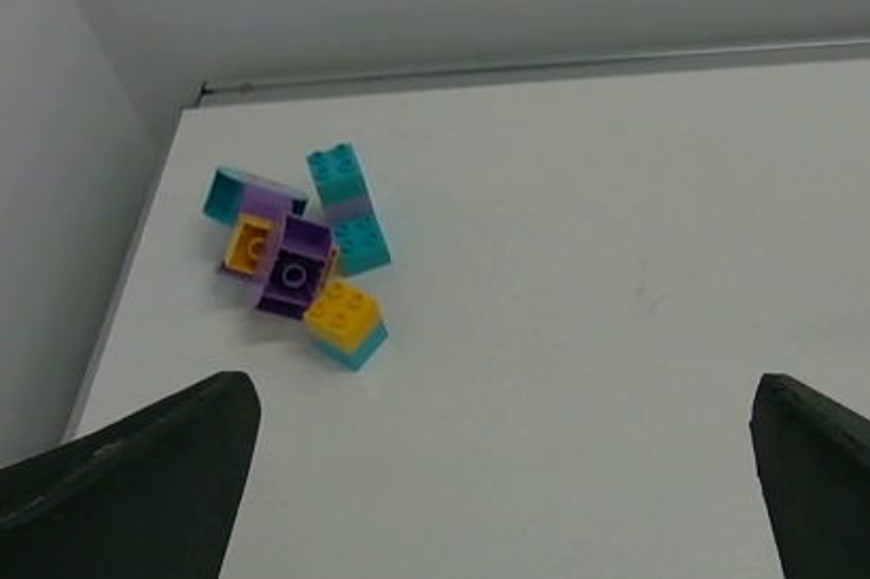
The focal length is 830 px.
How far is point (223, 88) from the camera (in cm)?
73.0
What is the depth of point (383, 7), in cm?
68.9
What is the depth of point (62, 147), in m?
0.63
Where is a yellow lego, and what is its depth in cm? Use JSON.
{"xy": [344, 314], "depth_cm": 48.3}
